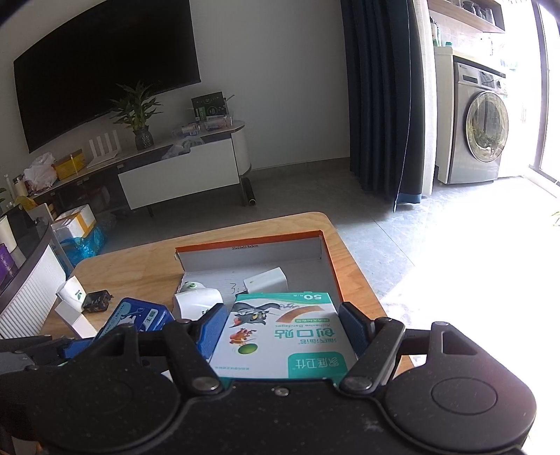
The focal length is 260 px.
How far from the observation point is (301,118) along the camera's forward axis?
1.492m

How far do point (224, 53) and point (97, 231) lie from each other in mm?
1252

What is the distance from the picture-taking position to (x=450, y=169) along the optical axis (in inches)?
52.06

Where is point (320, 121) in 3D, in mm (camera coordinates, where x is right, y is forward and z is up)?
(249, 1516, 791)

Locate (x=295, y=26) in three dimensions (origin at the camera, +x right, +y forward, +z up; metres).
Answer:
(0.081, 1.130, 1.285)

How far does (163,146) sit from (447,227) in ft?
4.759

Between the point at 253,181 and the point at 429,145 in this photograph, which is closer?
the point at 429,145

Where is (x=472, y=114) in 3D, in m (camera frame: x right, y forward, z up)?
(1.152, 1.109, 0.791)

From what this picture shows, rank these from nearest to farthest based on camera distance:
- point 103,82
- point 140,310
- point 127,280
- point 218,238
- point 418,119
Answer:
1. point 140,310
2. point 127,280
3. point 218,238
4. point 418,119
5. point 103,82

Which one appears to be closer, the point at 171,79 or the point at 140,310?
the point at 140,310

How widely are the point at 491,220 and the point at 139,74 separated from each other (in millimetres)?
2132

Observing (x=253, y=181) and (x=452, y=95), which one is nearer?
(x=452, y=95)

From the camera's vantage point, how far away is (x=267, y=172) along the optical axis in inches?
65.88

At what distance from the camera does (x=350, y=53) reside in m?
1.141

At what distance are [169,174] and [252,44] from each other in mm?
900

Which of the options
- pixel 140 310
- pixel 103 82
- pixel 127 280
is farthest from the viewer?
pixel 103 82

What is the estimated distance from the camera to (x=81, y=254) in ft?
3.444

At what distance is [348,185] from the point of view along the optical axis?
4.881 ft

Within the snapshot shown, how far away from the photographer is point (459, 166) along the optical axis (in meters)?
1.305

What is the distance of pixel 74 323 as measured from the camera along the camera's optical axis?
251 mm

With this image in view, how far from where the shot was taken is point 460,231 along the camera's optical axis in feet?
3.380

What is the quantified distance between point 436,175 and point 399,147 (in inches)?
25.51

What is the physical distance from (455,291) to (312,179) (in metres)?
1.107
